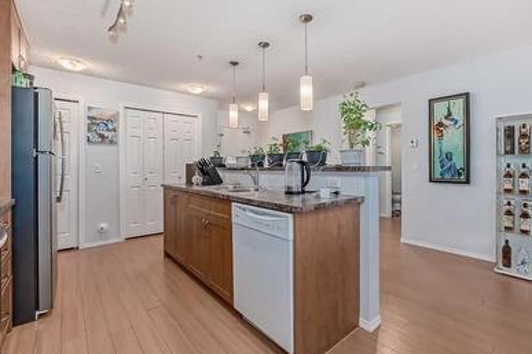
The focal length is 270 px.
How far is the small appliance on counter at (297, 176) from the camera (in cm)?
203.1
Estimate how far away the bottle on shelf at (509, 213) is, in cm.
279.3
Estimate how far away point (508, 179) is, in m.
2.795
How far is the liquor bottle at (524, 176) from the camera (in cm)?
270.5
